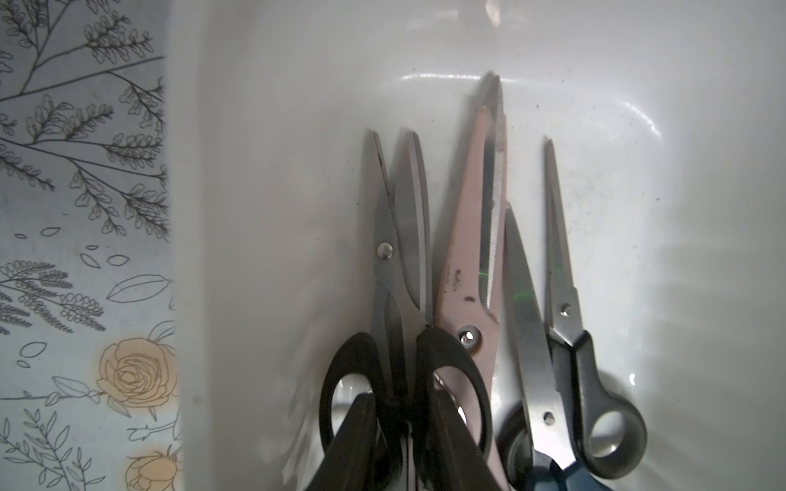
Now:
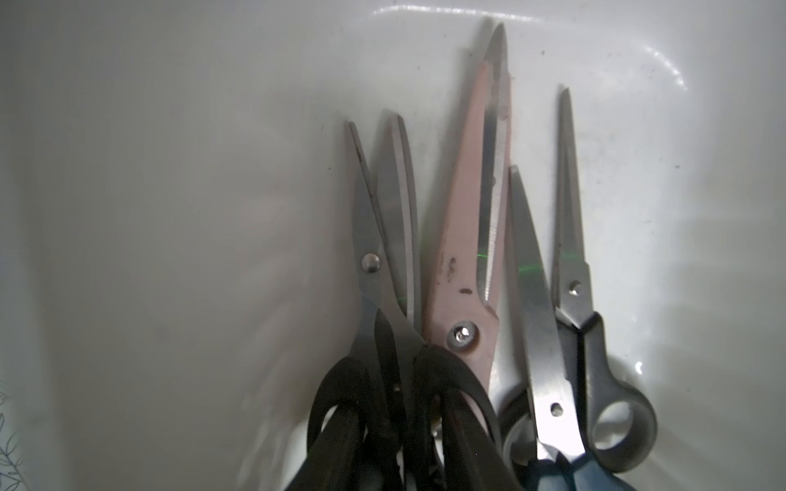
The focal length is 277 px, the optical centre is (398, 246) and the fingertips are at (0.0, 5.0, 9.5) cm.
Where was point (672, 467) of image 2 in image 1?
[668, 473]
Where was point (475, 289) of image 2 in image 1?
[478, 298]
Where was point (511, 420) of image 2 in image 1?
[512, 432]
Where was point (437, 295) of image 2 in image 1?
[445, 302]
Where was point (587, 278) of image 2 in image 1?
[576, 301]
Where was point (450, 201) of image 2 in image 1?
[456, 222]
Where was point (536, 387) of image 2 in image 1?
[531, 400]
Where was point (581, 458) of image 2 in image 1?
[573, 466]
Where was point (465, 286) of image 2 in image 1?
[469, 295]
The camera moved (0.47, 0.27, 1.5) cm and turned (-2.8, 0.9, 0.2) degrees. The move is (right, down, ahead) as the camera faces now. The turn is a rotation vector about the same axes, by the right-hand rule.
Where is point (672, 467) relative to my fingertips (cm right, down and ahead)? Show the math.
Match in image 1: (668, 473)
Lens distortion: small
Without the rotation = (668, 473) rotated by (2.8, -0.9, -0.2) degrees = (651, 447)
Parallax in x = 651 − 672 = -21 px
Pixels from centre = 651 − 398 = 253 px
Depth = (focal length × move right − pixels from centre × move ahead) / parallax = (277 × 0.47 − 253 × 1.5) / (-21) = (130.19 − 379.5) / (-21) = -249.31 / (-21) = 11.9 cm
Right of the camera ≈ 11.9 cm
Down from the camera ≈ 8.9 cm
From the fingertips = (right, down, depth) − fingertips = (11.9, 8.9, 11.9) − (0.0, 5.0, 9.5) = (11.9, 3.9, 2.4) cm
Between the fingers? no
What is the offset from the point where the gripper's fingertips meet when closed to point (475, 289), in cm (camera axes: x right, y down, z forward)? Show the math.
Match in image 1: (478, 298)
Lens distortion: small
Without the rotation = (478, 298) rotated by (2.8, -0.9, -0.2) degrees = (473, 284)
Parallax in y = 284 − 289 = -5 px, too small to triangulate
Depth by eye ≈ 9.2 cm
Right of the camera = (x − centre x) × depth / focal length = (475 − 398) × 9.2 / 277 = 2.6 cm
Down from the camera = (y − centre y) × depth / focal length = (289 − 246) × 9.2 / 277 = 1.4 cm
From the fingertips = (right, down, depth) − fingertips = (2.6, 1.4, 9.2) − (0.0, 5.0, 9.5) = (2.6, -3.6, -0.3) cm
Between the fingers? no
